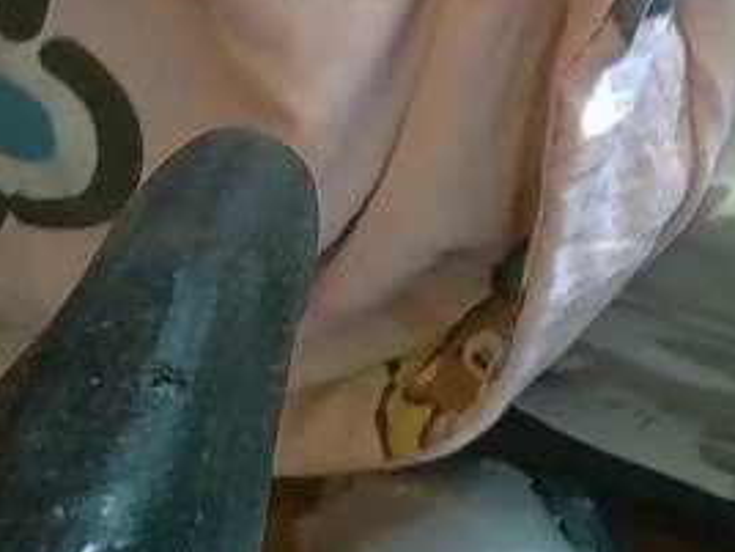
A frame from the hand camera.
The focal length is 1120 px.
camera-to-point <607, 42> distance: 202 mm
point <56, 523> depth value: 59 mm
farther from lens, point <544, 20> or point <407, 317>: point <407, 317>
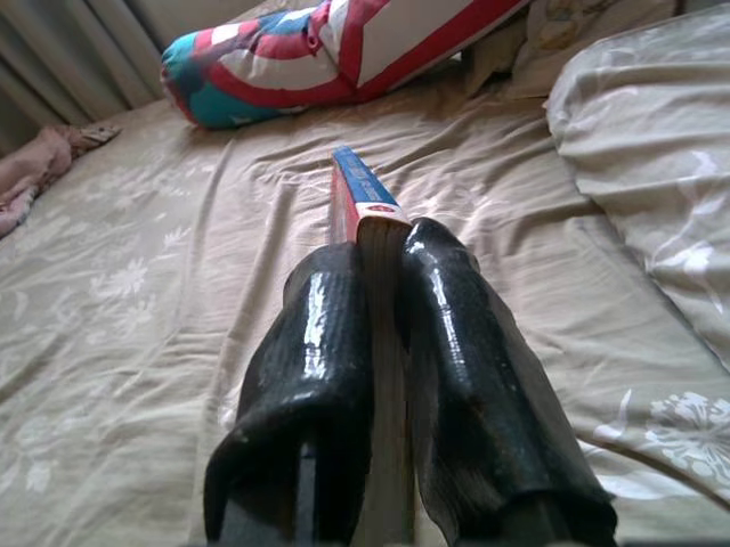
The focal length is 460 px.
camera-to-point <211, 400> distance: 450 mm
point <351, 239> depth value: 94 mm
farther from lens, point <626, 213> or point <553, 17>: point <553, 17>
